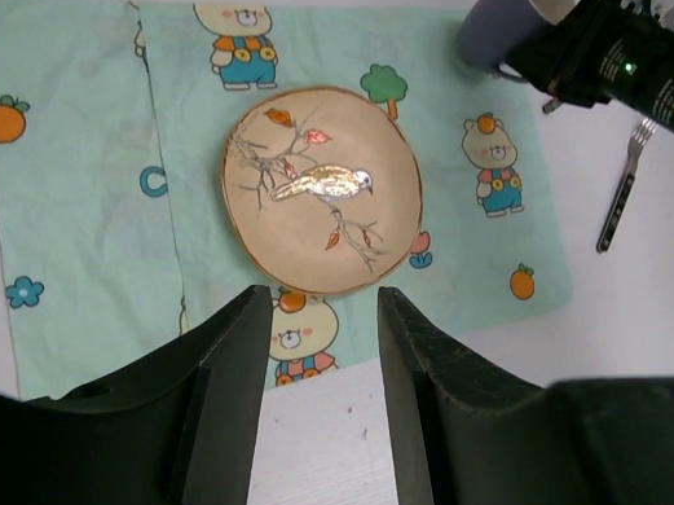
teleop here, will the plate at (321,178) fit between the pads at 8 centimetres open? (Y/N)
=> N.
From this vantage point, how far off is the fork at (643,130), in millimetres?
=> 676 millimetres.
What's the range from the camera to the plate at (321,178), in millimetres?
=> 486 millimetres.
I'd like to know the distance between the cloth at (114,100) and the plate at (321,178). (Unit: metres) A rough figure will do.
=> 0.19 metres.
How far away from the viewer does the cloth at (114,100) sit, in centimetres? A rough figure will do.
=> 43 centimetres.
